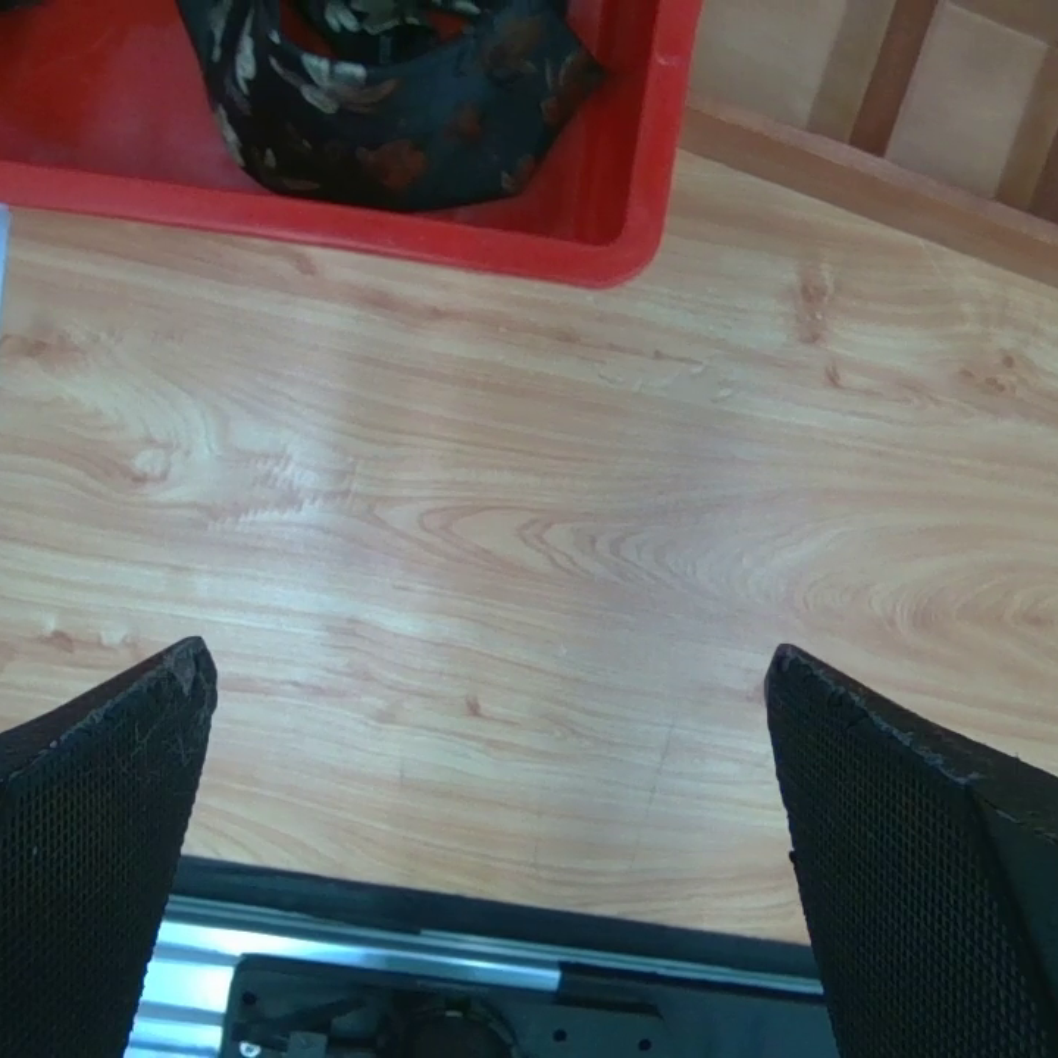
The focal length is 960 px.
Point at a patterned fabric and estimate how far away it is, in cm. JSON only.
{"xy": [410, 122], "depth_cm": 32.2}
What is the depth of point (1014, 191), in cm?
39.4
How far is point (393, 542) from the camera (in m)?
0.403
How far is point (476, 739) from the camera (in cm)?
42.1
